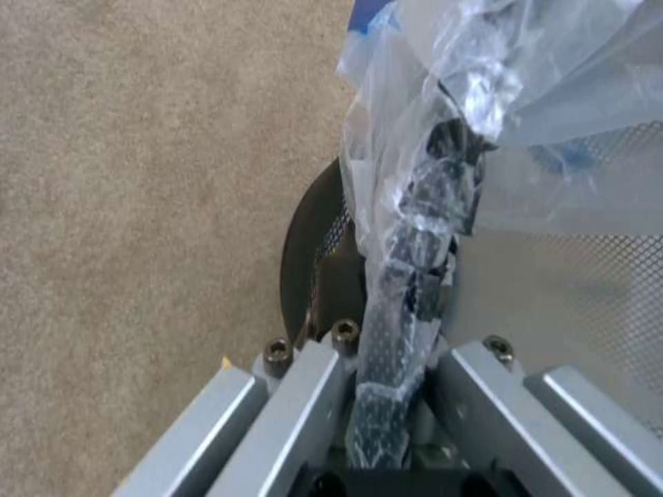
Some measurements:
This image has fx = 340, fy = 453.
Prompt: Quick one: depth of the spot at (253, 283)?
Response: 37.3 cm

Prompt: What's the depth of the spot at (382, 431) in this frame?
Response: 9.1 cm

Prompt: Next, the distance between the spot at (45, 137) and the spot at (83, 143).
Response: 3.7 cm

Prompt: Which is the far one, the spot at (646, 378) or the spot at (347, 283)?
Response: the spot at (646, 378)

Prompt: If you measured straight from the spot at (646, 378) to the spot at (382, 431) with a ruler, what would you get?
Response: 19.8 cm

Prompt: distance from camera to the spot at (33, 286)?
Response: 33.4 cm

